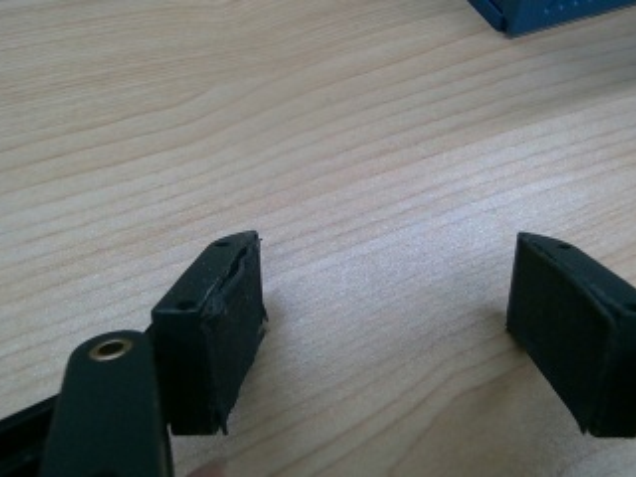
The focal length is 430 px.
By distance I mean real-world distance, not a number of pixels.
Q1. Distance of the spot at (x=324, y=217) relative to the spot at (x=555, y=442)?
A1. Around 3.1 inches

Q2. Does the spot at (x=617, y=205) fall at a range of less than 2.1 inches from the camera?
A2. No

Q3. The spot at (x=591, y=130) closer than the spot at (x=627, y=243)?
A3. No

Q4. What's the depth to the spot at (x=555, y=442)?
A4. Around 3.6 inches

